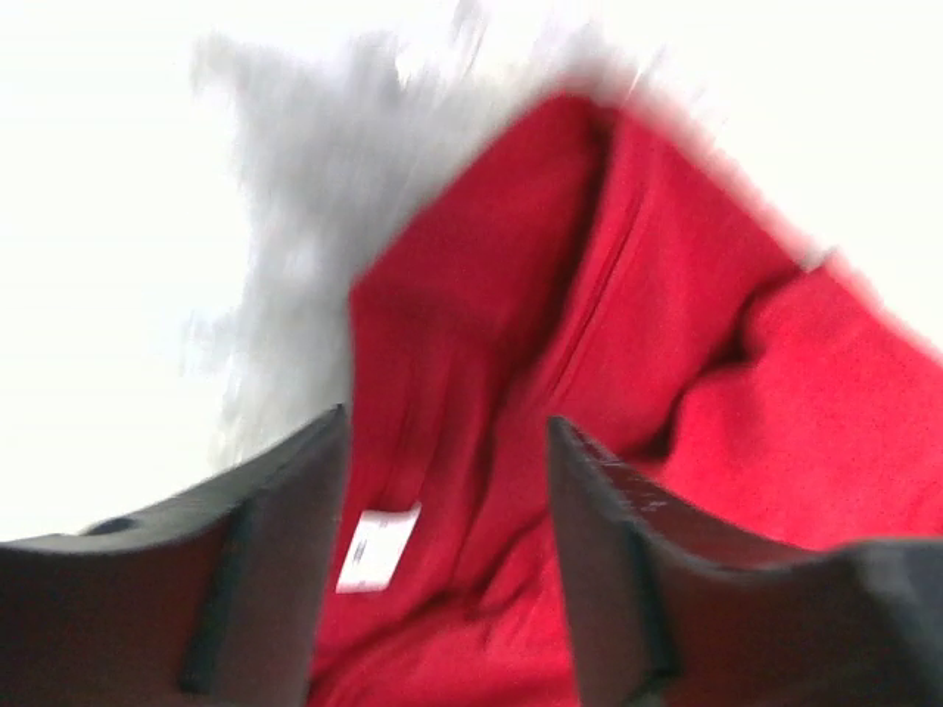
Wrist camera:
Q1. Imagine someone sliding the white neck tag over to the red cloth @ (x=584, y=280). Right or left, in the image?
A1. Right

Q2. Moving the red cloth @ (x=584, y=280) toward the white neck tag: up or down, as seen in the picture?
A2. Down

